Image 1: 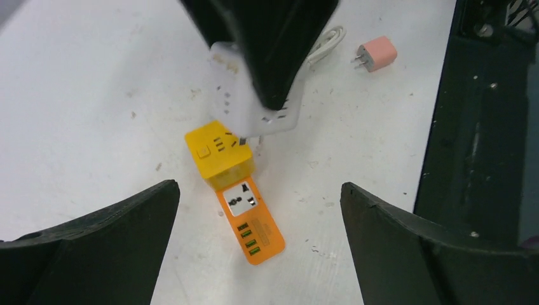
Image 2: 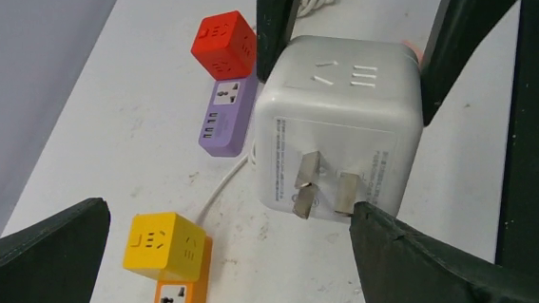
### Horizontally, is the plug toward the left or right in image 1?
right

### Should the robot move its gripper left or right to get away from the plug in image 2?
right

